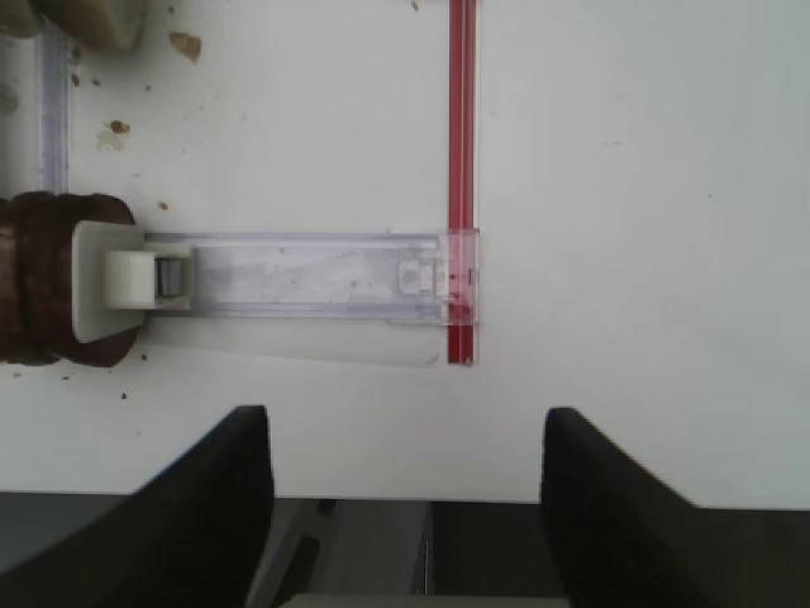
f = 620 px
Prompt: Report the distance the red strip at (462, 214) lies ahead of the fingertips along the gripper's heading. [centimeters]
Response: around 14.0 cm

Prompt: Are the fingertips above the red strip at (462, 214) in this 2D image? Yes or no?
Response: no

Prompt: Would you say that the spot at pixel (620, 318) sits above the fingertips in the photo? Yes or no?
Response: yes

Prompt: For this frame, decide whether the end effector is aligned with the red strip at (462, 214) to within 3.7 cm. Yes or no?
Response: yes

